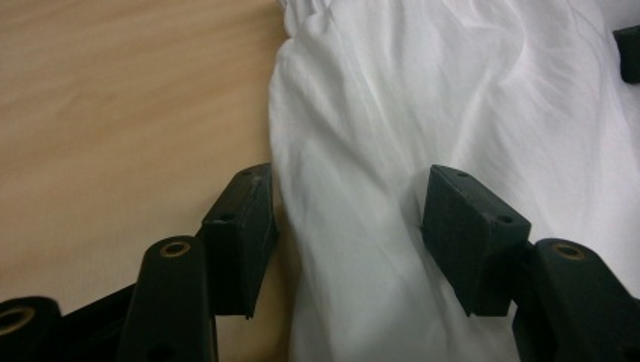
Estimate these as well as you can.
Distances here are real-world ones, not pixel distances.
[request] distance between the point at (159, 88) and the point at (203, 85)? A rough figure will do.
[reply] ~18 mm
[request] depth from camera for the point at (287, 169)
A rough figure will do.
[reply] ~108 mm
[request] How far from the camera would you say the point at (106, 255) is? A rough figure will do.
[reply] ~101 mm
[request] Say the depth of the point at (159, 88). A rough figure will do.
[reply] ~134 mm
